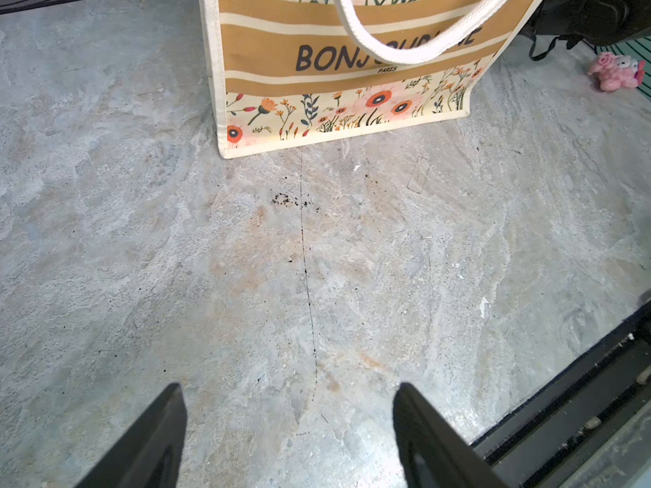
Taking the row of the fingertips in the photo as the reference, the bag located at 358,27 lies above it.
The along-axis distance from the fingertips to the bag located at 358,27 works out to 20.0 cm.
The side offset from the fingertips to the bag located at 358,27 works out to 5.1 cm to the right.
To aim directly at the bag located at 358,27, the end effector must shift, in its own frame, up.
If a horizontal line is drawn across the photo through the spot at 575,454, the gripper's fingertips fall above it.
